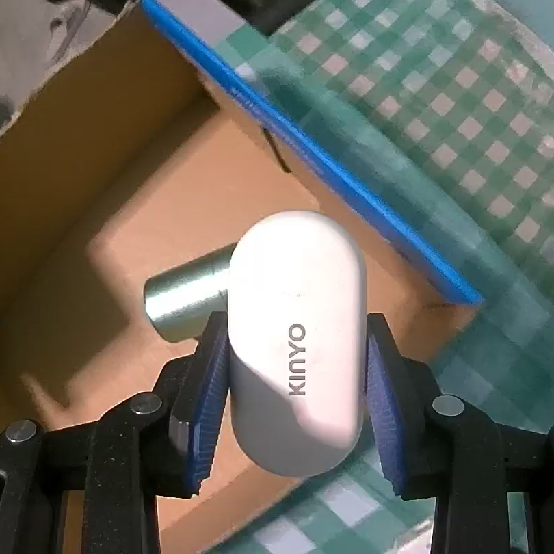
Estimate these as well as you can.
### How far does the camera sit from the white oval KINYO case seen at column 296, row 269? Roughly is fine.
10 centimeters

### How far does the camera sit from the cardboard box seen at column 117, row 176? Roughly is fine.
29 centimeters

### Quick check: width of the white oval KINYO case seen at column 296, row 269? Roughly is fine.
3 centimeters

